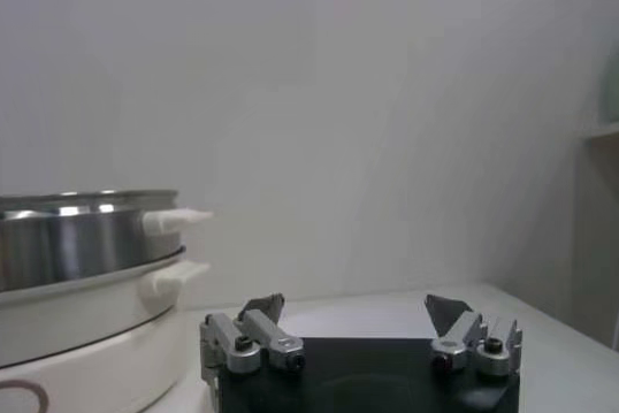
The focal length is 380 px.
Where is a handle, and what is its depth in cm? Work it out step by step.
Position in the image: (163, 222)
Edge pixels: (143, 224), (208, 218)
Size in pixels = sqrt((208 - 143)^2 + (224 - 218)^2) = 65 px
True size: about 6.7 cm
Distance from the camera = focal length * true size / size in pixels = 380 * 6.7 / 65 = 39.2 cm
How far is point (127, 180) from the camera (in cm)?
68.9
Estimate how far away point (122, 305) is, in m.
0.355
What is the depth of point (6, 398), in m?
0.296
